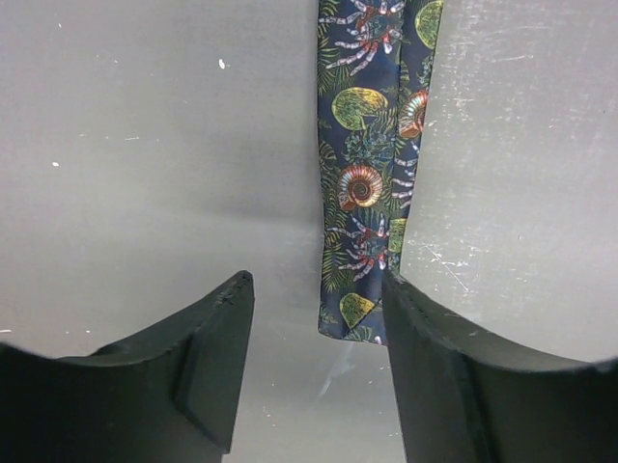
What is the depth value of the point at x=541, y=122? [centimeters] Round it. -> 16 centimeters
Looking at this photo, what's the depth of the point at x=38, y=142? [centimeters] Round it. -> 20 centimeters
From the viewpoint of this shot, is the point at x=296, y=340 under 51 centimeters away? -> Yes
